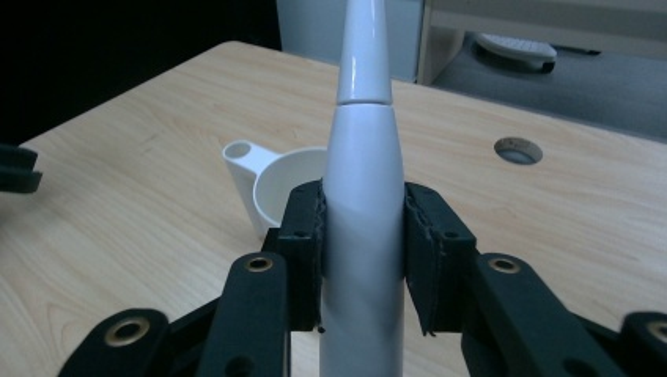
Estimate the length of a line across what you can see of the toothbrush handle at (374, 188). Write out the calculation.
Real size ≈ 2.2 cm
Edges: (323, 187), (403, 189)
Apparent size = √((403 - 323)² + (189 - 187)²) = 80 px
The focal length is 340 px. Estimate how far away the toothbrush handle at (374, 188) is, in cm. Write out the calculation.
Distance = focal length · real size / apparent size = 340 · 2.2 / 80 = 9.4 cm
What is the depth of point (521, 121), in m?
0.41
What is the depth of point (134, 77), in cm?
115.9
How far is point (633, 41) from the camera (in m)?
1.05
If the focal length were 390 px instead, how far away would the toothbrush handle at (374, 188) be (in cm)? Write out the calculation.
Distance = focal length · real size / apparent size = 390 · 2.2 / 80 = 10.7 cm
